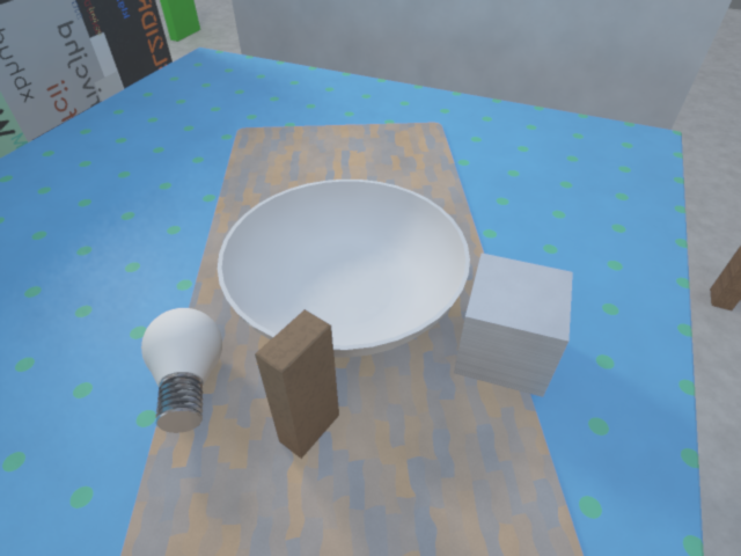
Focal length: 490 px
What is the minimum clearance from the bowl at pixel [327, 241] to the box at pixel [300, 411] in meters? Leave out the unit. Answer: 0.008
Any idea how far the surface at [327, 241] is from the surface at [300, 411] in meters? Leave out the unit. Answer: 0.188
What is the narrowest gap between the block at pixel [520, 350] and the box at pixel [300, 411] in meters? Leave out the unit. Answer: 0.083
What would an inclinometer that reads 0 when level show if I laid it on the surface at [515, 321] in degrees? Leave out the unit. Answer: 1
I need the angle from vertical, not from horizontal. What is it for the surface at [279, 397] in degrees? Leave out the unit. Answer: 0
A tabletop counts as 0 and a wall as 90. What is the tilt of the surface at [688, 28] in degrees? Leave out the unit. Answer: 90
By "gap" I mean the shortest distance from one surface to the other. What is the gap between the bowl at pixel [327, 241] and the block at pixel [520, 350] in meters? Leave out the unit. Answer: 0.005
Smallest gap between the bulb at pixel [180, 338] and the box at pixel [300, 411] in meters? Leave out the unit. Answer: 0.043
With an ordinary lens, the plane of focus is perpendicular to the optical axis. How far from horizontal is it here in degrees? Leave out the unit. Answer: 45
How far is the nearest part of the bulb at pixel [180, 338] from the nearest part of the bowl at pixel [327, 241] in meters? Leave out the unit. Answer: 0.015
